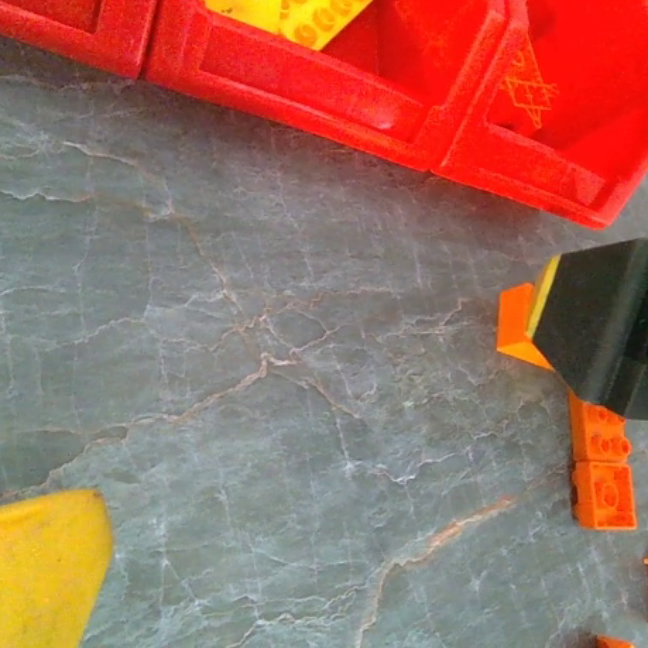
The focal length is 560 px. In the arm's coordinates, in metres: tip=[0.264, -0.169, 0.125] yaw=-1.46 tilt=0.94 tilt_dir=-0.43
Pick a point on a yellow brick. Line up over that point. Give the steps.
Yellow brick: pixel (318, 6)
Going straight down, the gripper lands at: (186, 504)
Offset right in the image: about 0.034 m
Offset up in the image: about 0.216 m
Image right, in the arm's axes = (cos(yaw), sin(yaw)) = (cos(-1.46), sin(-1.46)) = (0.111, -0.994)
Image up, in the arm's axes = (-sin(yaw), cos(yaw)) = (0.994, 0.111)
Move = offset right * image right + offset up * image up = 0.034 * (0.111, -0.994) + 0.216 * (0.994, 0.111) = (0.218, -0.010) m
Target = tip + move = (0.264, -0.169) + (0.218, -0.010) = (0.482, -0.179) m
Distance to move = sqrt(0.218^2 + (-0.010)^2) = 0.218 m
Lined up before moving (within 0.02 m)? 0.218 >= 0.02, so no
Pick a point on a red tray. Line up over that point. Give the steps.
Red tray: pixel (89, 16)
Going straight down, the gripper lands at: (186, 504)
Offset right in the image: about -0.054 m
Offset up in the image: about 0.144 m
Image right, in the arm's axes = (cos(yaw), sin(yaw)) = (cos(-1.46), sin(-1.46)) = (0.111, -0.994)
Image up, in the arm's axes = (-sin(yaw), cos(yaw)) = (0.994, 0.111)
Move = offset right * image right + offset up * image up = -0.054 * (0.111, -0.994) + 0.144 * (0.994, 0.111) = (0.137, 0.070) m
Target = tip + move = (0.264, -0.169) + (0.137, 0.070) = (0.401, -0.099) m
Distance to move = sqrt(0.137^2 + 0.070^2) = 0.154 m
Lined up before moving (within 0.02 m)? 0.154 >= 0.02, so no
